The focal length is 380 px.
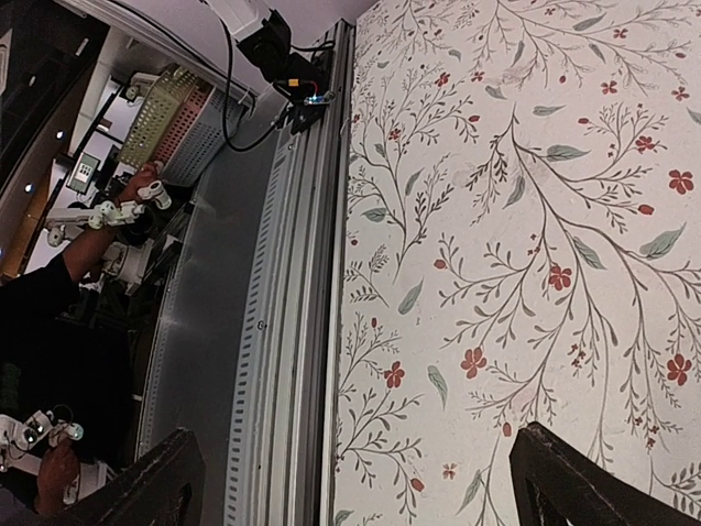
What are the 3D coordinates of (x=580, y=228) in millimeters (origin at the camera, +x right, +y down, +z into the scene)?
(137, -21, 195)

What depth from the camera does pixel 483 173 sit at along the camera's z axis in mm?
266

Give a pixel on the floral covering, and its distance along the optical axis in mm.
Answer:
[527,219], 225 mm

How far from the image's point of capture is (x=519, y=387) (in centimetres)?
19.0

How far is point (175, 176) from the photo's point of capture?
3.023 ft

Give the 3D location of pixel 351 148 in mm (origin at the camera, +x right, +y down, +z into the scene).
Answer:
(1, -132, 419)

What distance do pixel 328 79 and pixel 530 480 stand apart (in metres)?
0.579

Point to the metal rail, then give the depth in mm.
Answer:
(297, 330), 363 mm

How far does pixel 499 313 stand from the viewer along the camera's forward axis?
0.218 meters

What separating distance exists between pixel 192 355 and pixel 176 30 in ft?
2.239

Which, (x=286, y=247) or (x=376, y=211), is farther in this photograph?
(x=286, y=247)

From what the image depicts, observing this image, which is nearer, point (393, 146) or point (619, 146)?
point (619, 146)

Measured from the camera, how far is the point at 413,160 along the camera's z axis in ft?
1.083

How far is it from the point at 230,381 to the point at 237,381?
0.77 inches

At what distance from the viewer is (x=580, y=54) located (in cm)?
22.8

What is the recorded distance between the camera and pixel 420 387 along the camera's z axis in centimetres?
23.9

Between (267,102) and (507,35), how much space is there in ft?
1.890

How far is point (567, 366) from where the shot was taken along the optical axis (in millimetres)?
174

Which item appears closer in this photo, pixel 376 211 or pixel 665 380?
pixel 665 380
